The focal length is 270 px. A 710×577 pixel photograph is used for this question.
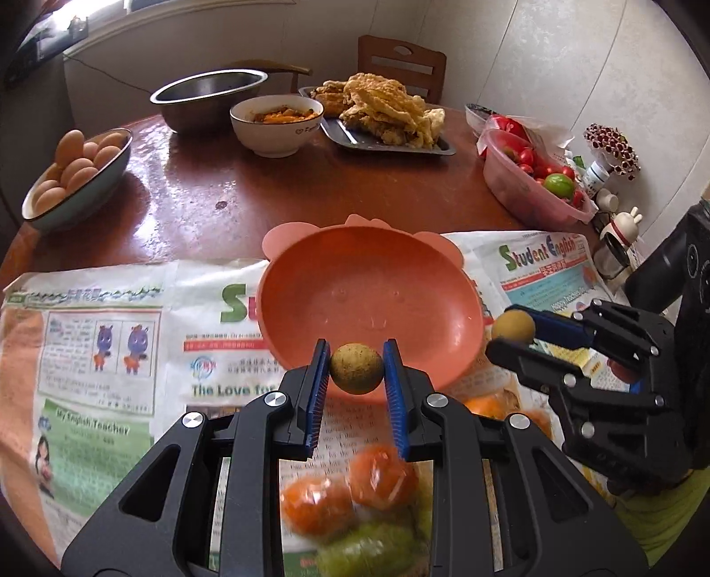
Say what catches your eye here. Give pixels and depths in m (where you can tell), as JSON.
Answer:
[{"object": "empty pink bowl", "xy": [373, 306], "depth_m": 0.202}, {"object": "round brown table", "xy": [200, 191], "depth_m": 0.246}, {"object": "steel bowl", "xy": [209, 98], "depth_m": 0.249}, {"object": "small round brown fruit", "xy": [356, 367], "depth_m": 0.108}, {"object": "green fruit", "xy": [373, 548]}, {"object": "white food bowl", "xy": [278, 122]}]

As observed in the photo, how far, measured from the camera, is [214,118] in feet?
0.940

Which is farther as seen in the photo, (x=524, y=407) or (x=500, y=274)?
(x=500, y=274)

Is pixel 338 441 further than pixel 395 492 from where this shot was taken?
Yes

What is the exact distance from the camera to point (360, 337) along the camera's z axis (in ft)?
0.610

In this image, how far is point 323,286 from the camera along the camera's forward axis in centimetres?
20.1

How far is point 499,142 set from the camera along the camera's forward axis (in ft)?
1.204

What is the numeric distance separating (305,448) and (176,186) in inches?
11.89

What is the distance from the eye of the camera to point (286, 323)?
170mm

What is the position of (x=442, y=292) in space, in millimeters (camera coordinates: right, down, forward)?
(70, 6, 213)

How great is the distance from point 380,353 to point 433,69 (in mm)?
1230

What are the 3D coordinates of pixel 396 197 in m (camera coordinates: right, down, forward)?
(0.046, -0.097, 0.294)

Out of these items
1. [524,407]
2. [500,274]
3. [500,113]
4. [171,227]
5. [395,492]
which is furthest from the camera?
[500,113]

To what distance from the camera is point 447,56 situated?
2.742ft

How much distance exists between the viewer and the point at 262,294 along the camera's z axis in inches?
6.36

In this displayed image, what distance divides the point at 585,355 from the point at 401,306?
23.3cm

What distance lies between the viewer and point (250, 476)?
4.9cm

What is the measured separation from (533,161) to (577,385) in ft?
1.351
